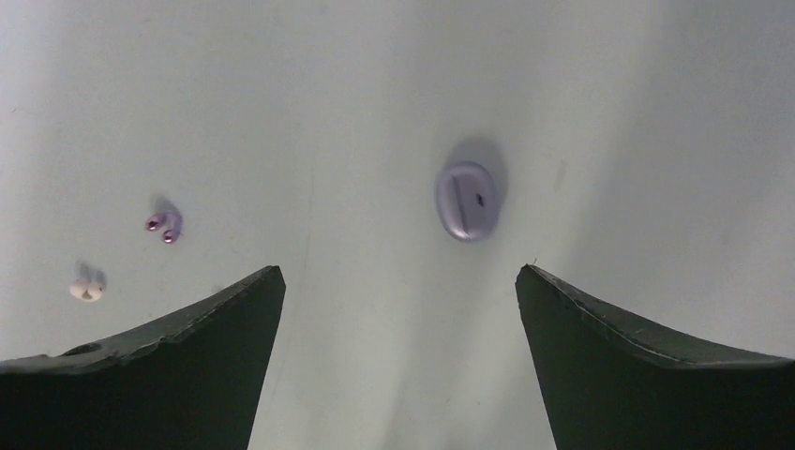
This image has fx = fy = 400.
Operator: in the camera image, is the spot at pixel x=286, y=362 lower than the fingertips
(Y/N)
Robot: Y
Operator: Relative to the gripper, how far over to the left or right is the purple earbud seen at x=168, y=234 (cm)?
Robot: 21.0 centimetres to the left
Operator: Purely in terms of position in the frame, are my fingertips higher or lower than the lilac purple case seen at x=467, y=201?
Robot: lower
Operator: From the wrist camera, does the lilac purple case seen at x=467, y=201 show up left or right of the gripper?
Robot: right
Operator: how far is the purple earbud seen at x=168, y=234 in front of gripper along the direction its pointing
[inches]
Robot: 5.6 inches
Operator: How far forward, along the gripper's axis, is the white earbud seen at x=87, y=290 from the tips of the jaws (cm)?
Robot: 11.2 centimetres
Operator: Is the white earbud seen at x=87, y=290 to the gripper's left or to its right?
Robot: left
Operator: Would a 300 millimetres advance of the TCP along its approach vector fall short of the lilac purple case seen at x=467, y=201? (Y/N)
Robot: N
